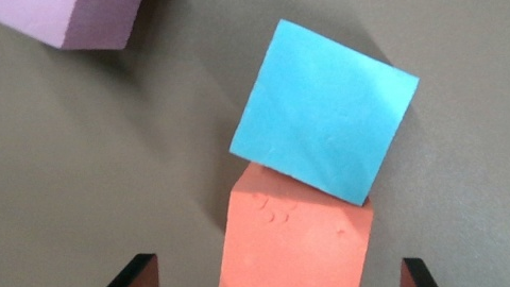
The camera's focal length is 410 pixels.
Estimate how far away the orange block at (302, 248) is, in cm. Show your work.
Physical size ≈ 6.1 cm
Opposite edges: (225, 237), (364, 257)
Apparent size = √((364 − 225)² + (257 − 237)²) = 140 px
Distance = focal length × physical size / apparent size = 410 × 6.1 / 140 = 17.9 cm
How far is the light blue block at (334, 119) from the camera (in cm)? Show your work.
Physical size ≈ 6.0 cm
Opposite edges: (255, 85), (390, 143)
Apparent size = √((390 − 255)² + (143 − 85)²) = 147 px
Distance = focal length × physical size / apparent size = 410 × 6.0 / 147 = 16.7 cm
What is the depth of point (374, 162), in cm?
17.0
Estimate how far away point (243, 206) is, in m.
0.18
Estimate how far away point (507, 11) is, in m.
0.21
